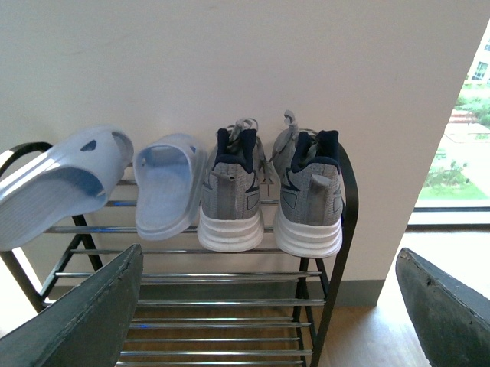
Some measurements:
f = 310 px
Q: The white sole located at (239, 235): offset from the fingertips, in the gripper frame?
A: The hand-frame displacement from the fingertips to the white sole located at (239, 235) is 1.5 centimetres left, 15.1 centimetres down and 19.7 centimetres forward.
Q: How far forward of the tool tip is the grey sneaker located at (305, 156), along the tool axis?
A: The remaining forward travel before the fingers are even with the grey sneaker located at (305, 156) is 22.5 centimetres.
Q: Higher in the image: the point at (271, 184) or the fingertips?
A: In the image, the point at (271, 184) appears higher than the fingertips.
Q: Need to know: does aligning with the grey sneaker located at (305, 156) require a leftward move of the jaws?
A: Nope.
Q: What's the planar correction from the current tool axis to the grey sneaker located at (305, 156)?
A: Aligning the claw with the grey sneaker located at (305, 156) in the gripper's frame takes 5.6 centimetres right and 6.6 centimetres down.
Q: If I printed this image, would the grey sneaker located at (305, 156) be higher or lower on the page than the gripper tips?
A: In the image, the grey sneaker located at (305, 156) appears higher than the gripper tips.
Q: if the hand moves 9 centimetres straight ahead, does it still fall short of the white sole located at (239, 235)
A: Yep.
